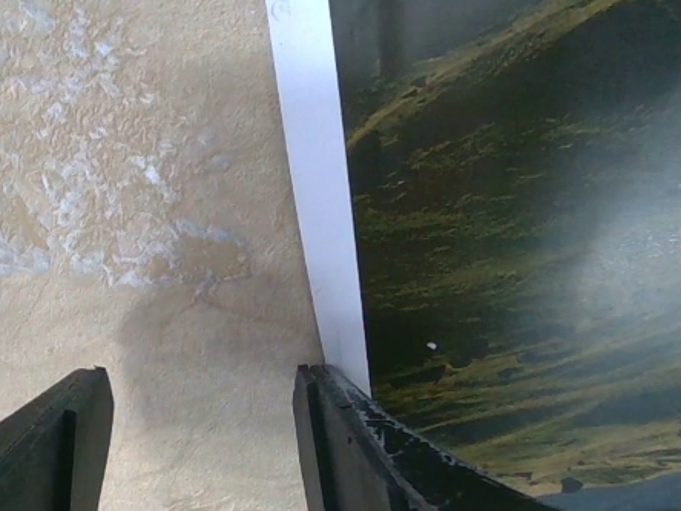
In terms of distance to the camera, which is greater: the point at <358, 198> or the point at <69, 428>?
point at <358, 198>

How far from the point at <401, 29> is the point at <500, 410> (inches)?
3.2

Estimate the distance that separates the point at <358, 198> and the point at <474, 68>. (Unit: inches)
1.3

Can you see whether the point at <401, 29> or the point at <500, 410> is farther from the camera?
point at <500, 410>

